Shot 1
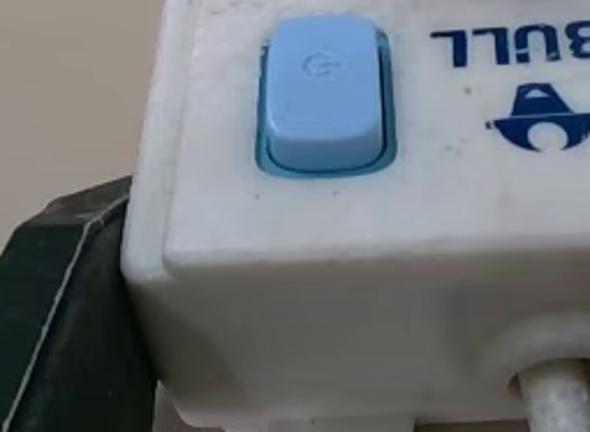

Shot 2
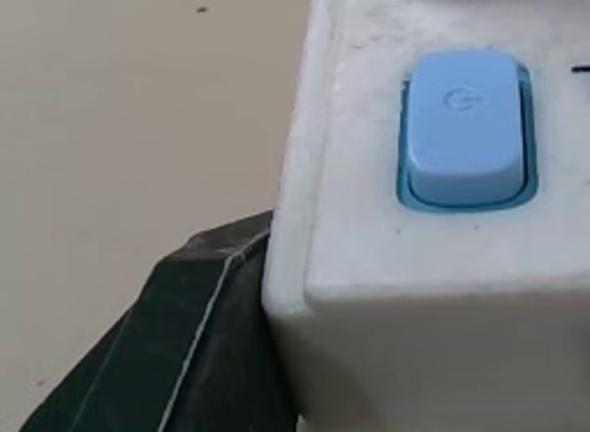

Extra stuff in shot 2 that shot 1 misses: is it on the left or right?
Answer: left
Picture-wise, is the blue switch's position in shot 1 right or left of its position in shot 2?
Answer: left
